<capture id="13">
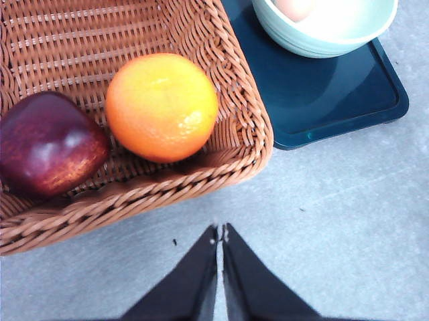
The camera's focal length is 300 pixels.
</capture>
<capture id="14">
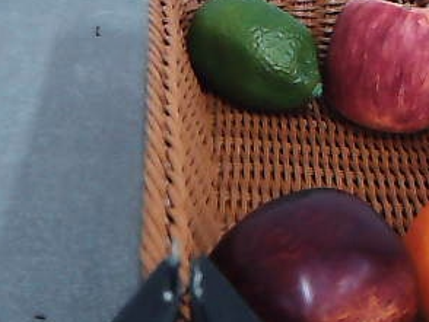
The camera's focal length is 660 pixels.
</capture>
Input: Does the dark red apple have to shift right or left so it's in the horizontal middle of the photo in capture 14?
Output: Left
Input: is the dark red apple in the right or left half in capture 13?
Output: Left
